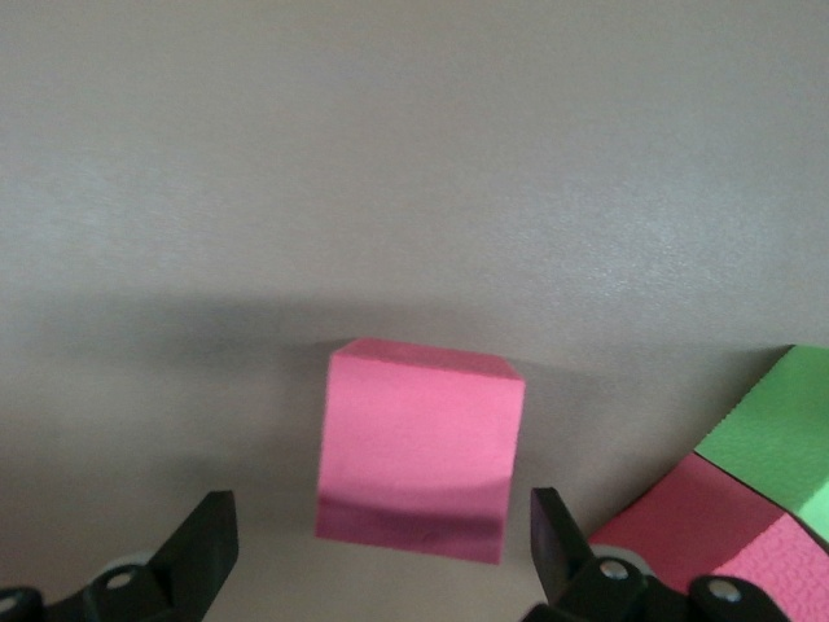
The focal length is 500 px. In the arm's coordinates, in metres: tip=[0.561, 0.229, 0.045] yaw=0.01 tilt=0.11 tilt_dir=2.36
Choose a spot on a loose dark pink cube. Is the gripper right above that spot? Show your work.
Loose dark pink cube: at (421, 445)
Going straight down, the gripper lands at: (384, 495)
Error right in the image ≈ 0.013 m
Error up in the image ≈ 0.020 m
Image right, in the arm's axes = (cos(yaw), sin(yaw)) = (cos(0.01), sin(0.01)) = (1.000, 0.010)
Image up, in the arm's axes = (-sin(yaw), cos(yaw)) = (-0.010, 1.000)
Move = error right × image right + error up × image up = 0.013 × (1.000, 0.010) + 0.020 × (-0.010, 1.000) = (0.013, 0.020) m
New position = tip + move = (0.561, 0.229) + (0.013, 0.020) = (0.574, 0.249) m
Distance to move = √(0.013² + 0.020²) = 0.024 m
Lined up (within 0.02 m)? 0.024 ≥ 0.02, so no
